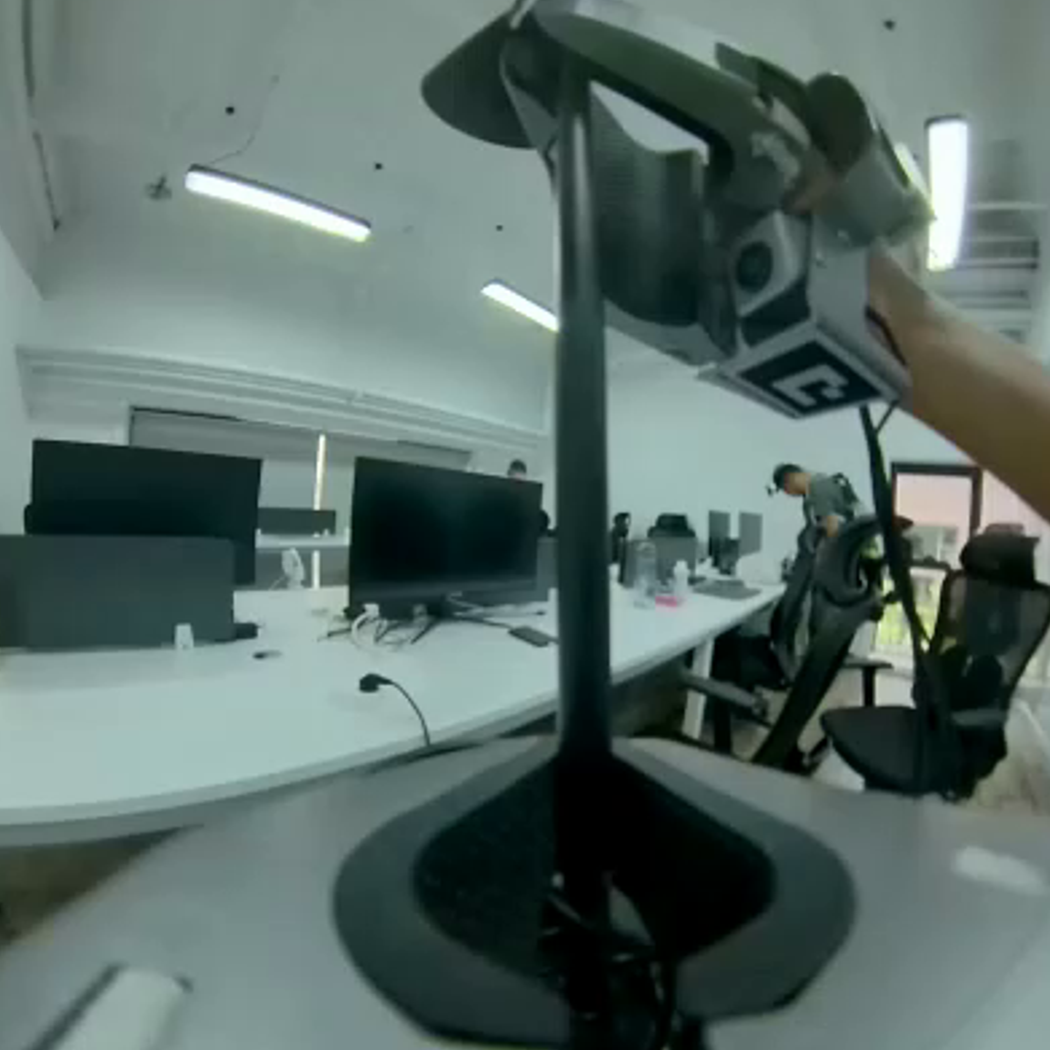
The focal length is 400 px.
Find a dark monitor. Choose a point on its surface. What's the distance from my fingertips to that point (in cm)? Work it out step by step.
Where the fingertips would meet: at (599, 736), depth ≈ 11.0 cm
Dark monitor: at (428, 533), depth ≈ 110.3 cm
Ahead = object depth - fingertip depth = 110.3 - 11.0 = 99.3 cm
Right of the fingertips ≈ -41.1 cm
Down from the fingertips ≈ -10.3 cm
Distance = √(ahead² + right² + down²) = √(99.3² + (-41.1)² + (-10.3)²) = 108.0 cm
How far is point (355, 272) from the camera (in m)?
3.364
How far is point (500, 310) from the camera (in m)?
4.494
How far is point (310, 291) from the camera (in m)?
3.222
